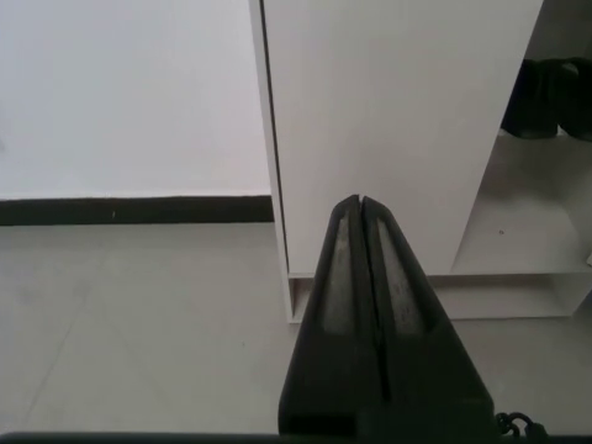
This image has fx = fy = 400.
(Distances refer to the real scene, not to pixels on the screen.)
distance from pixel (30, 234) to pixel (449, 100) is roughly 85.7 centimeters
The camera is separated from pixel (449, 100) by 38.7 centimeters.
Of the pair pixel (5, 253) and pixel (32, 348), the one farther out is pixel (5, 253).
Pixel (242, 211) and pixel (349, 51) are 52.1 centimeters apart.
From where the picture was taken, pixel (349, 51) is about 35.6 centimeters away.
The camera is separated from pixel (30, 234) by 87.0 centimeters.
Out of pixel (532, 249) and pixel (242, 211), the one further from the camera is pixel (242, 211).
The distance of pixel (5, 253) from pixel (532, 249) is about 97.1 centimeters.
